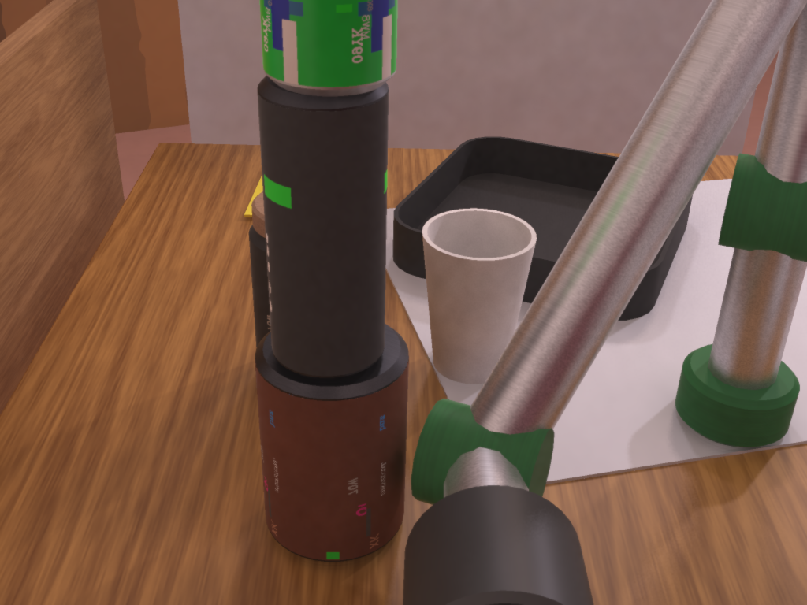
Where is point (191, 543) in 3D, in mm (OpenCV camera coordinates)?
(-110, 125, 501)

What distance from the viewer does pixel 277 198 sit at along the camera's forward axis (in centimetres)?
39.7

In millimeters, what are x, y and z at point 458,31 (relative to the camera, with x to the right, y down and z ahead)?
(62, -310, 1102)

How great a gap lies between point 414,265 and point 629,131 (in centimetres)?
53.1

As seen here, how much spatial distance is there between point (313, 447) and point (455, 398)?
178 mm

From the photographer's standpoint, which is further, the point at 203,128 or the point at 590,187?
the point at 203,128

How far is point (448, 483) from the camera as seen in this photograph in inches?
17.57

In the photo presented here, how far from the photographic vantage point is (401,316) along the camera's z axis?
0.697m

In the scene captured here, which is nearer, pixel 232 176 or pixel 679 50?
pixel 232 176

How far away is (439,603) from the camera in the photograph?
340 mm

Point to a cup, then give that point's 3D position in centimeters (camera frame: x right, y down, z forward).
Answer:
[474, 287], at (4.3, -0.9, 57.7)

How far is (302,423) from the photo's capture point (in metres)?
0.444

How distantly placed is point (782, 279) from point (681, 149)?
0.395 ft

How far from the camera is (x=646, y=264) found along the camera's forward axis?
46.3 centimetres

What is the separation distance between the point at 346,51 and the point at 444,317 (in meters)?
0.267

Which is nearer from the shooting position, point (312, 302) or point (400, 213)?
point (312, 302)

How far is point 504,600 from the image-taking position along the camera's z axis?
33.3cm

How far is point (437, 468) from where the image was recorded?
0.456 m
